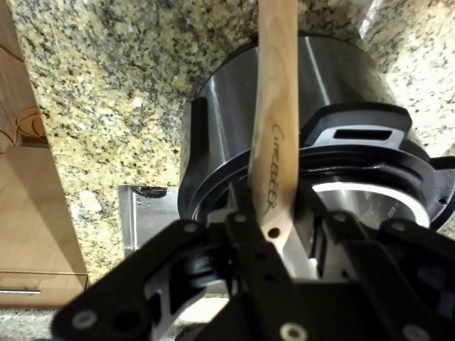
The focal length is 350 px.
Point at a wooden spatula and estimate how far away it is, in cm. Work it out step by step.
Location: (274, 154)
Edge pixels: (254, 124), (299, 127)
Span in pixels = √((299 - 254)² + (127 - 124)²) = 45 px
Real span ≈ 2.1 cm
Distance = focal length × real span / span in pixels = 350 × 2.1 / 45 = 16.3 cm
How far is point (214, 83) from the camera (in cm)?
36.9
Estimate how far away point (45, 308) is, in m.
1.134
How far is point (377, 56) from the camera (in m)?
0.414
